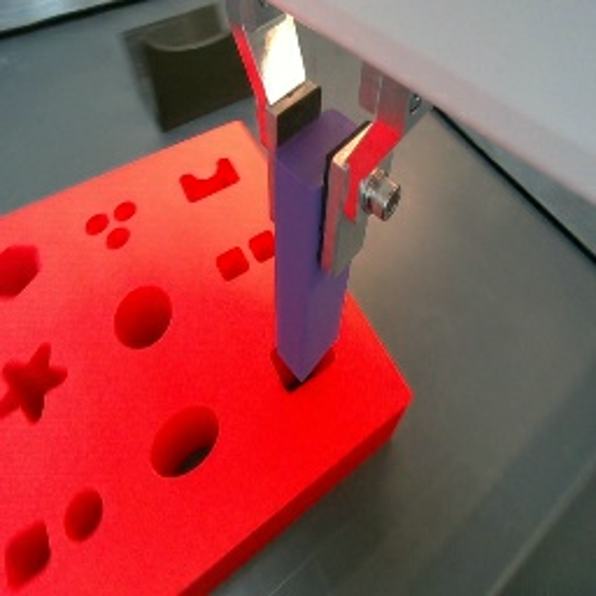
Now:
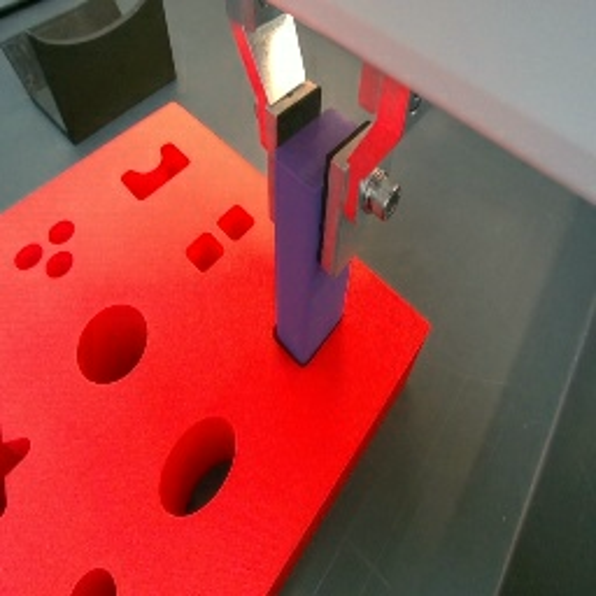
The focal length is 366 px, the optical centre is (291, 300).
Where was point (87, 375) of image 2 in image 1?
[118, 337]
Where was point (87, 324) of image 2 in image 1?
[127, 295]
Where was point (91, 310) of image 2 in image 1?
[133, 284]
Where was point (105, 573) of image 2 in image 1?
[97, 496]
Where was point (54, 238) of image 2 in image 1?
[119, 215]
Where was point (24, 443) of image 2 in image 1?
[63, 372]
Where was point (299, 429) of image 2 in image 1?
[273, 443]
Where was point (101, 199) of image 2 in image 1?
[160, 192]
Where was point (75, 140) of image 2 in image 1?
[156, 130]
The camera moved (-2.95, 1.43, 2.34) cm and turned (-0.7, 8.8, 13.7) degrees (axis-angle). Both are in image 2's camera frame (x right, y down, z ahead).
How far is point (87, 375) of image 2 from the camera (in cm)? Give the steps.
In image 1: (118, 337)
Lens distortion: small, but non-square pixels can throw off triangulation
Depth by eye: about 18.6 cm
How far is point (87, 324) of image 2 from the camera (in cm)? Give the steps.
In image 1: (127, 295)
Lens distortion: small
With the camera's turn undone = (127, 295) rotated by (0.7, -8.8, -13.7) degrees = (58, 339)
Shift in x = 58 - 87 = -29 px
Pixels from centre = 58 - 291 = -233 px
Depth = (focal length * move right - pixels from centre * move ahead) / shift = (366 * (-2.95) - (-233) * 2.34) / (-29) = (-1079.7 - (-545.22)) / (-29) = -534.48 / (-29) = 18.4 cm
